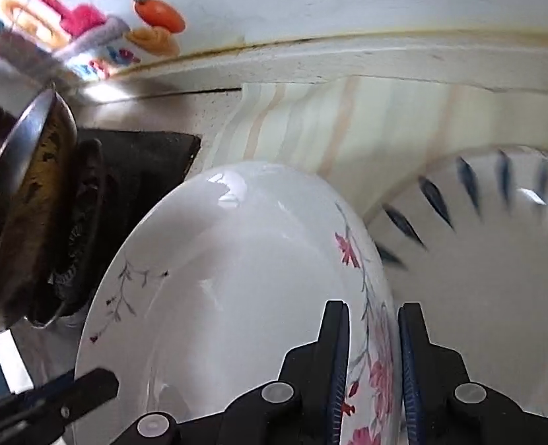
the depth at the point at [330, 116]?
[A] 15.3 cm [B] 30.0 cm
B
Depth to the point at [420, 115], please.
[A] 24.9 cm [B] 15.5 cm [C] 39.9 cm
A
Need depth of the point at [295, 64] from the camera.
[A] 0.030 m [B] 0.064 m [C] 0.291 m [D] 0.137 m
C
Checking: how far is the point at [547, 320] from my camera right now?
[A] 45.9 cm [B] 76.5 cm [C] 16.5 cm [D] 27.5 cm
C
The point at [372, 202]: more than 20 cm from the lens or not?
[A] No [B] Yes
B
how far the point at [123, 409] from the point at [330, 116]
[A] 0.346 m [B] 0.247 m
B
